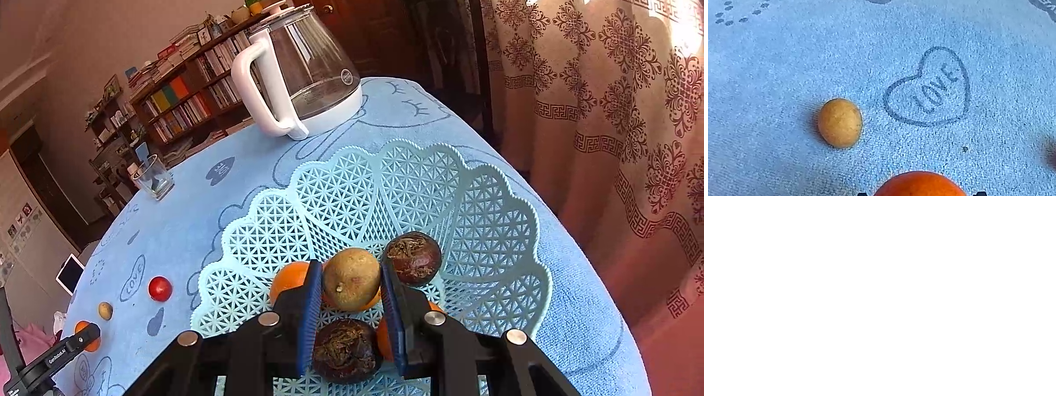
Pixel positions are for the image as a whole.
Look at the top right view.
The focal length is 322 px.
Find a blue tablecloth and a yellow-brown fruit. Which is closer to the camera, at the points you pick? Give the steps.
Blue tablecloth: pixel (769, 68), depth ≈ 20.7 cm
Yellow-brown fruit: pixel (840, 123), depth ≈ 16.9 cm
Compare the depths: 16.9 < 20.7
Closer to the camera: yellow-brown fruit
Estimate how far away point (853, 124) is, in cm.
17.2
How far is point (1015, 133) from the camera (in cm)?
21.3
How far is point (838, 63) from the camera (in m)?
0.224
